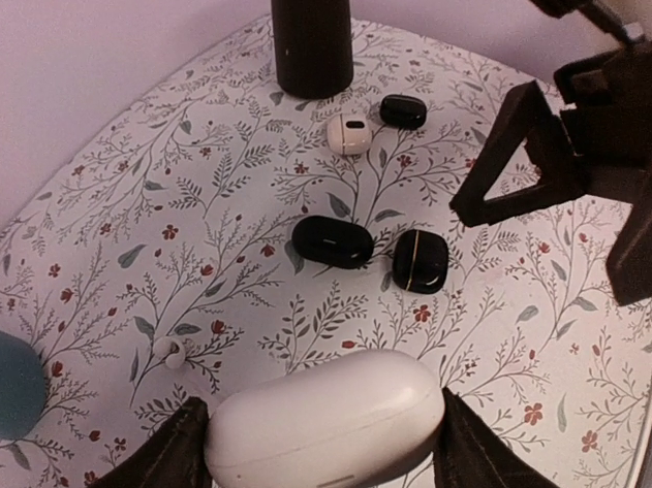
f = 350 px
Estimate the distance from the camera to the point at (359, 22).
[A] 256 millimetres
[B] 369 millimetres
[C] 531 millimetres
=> C
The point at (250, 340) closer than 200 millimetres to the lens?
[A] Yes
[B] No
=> B
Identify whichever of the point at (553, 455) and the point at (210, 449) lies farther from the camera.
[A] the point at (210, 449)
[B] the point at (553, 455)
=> B
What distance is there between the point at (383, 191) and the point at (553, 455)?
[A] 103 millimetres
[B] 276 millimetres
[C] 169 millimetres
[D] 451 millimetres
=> B
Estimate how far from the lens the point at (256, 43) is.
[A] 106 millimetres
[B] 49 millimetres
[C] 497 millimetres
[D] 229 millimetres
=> C
